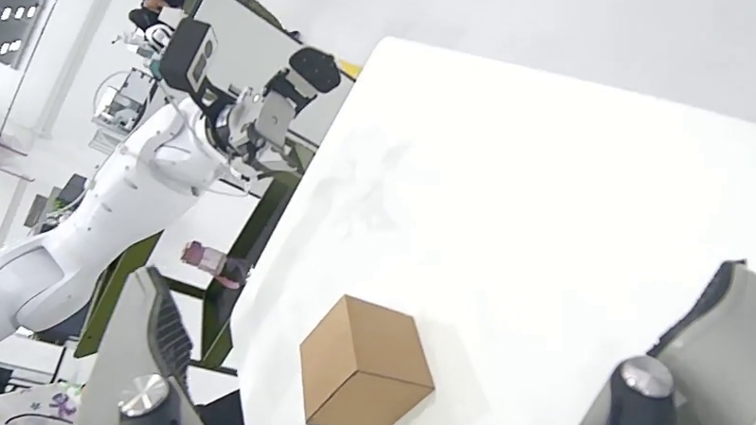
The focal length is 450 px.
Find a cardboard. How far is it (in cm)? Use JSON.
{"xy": [364, 358], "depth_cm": 36.6}
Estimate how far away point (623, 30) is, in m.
1.15
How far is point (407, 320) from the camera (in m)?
0.43
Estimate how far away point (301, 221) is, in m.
0.75
